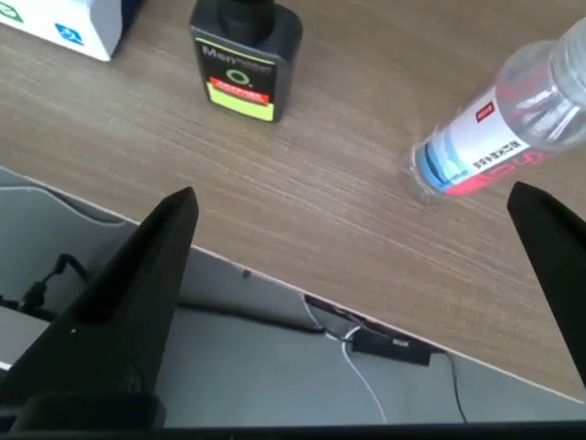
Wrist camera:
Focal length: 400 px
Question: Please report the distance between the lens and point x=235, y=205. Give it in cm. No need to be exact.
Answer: It's about 33 centimetres away.

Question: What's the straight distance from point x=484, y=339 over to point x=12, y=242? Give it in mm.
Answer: 1045 millimetres or so.

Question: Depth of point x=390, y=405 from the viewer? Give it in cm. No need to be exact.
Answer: Its depth is about 107 centimetres.

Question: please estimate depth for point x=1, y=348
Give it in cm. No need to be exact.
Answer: The camera is 73 centimetres from point x=1, y=348.

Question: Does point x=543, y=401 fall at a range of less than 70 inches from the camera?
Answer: yes

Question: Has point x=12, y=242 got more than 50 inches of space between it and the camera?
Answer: no

